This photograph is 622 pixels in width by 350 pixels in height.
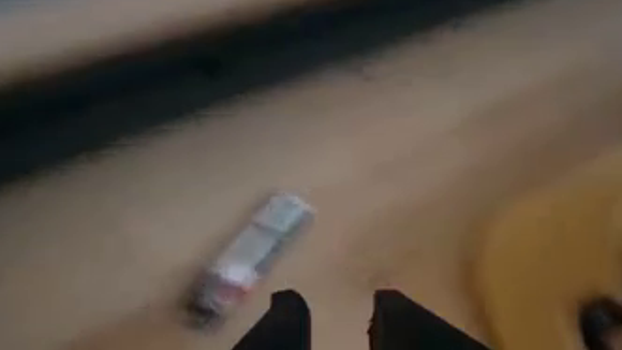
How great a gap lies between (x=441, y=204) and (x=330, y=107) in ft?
0.162

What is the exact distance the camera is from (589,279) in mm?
175

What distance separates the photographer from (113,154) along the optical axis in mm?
148

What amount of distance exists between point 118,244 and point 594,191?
0.438ft

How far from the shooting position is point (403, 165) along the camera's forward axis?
19.6 cm

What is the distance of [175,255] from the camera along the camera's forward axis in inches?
5.90

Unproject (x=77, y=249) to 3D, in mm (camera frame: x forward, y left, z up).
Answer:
(138, 55, -17)

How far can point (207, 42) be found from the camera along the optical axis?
0.166m

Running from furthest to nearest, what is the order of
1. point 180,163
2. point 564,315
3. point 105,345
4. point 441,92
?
1. point 441,92
2. point 564,315
3. point 180,163
4. point 105,345

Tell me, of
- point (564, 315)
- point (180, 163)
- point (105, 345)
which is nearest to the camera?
point (105, 345)

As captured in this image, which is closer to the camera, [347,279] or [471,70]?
[347,279]

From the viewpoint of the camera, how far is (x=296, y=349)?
0.080m

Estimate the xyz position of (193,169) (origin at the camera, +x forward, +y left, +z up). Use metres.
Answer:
(0.158, 0.031, 0.001)

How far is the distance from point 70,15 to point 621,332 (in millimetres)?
203

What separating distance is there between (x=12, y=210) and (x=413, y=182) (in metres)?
0.119

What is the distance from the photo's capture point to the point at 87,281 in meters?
0.137

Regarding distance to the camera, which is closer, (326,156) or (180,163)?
(180,163)

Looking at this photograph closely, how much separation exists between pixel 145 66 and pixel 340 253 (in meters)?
0.075

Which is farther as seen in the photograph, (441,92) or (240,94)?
(441,92)

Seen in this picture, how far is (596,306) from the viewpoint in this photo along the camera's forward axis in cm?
20.9

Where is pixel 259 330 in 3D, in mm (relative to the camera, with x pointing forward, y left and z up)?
(87, 8, -23)

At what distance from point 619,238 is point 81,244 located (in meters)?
0.143

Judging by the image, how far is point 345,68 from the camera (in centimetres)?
19.3
